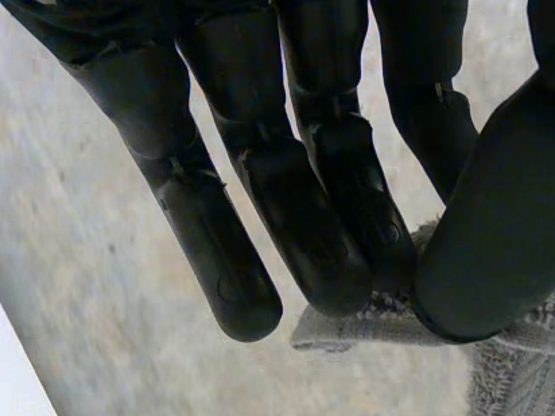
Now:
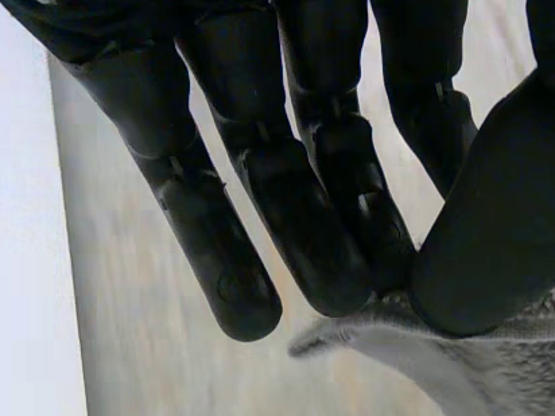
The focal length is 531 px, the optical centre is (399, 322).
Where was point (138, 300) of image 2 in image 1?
[8, 172]
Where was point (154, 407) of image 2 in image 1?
[59, 271]
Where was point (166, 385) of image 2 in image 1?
[65, 249]
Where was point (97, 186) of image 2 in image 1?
out of view
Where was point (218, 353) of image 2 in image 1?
[109, 210]
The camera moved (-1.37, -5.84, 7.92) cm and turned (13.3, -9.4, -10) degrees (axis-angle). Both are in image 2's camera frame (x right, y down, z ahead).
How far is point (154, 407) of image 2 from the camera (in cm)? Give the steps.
Match in image 1: (59, 271)
Lens distortion: small
Corrected for the turn = (59, 271) rotated by (-13.3, 9.4, 10) degrees = (175, 347)
Shift in y = 347 - 407 = -60 px
Pixels from centre = 347 - 322 = 25 px
Depth = (focal length × move down - pixels from centre × move ahead) / shift = (531 × (-5.84) - 25 × 7.92) / (-60) = (-3101.04 - 198) / (-60) = -3299.04 / (-60) = 55.0 cm
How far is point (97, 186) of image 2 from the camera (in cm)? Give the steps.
Match in image 1: out of view, so can't triangulate
Estimated depth ≈ 60.5 cm
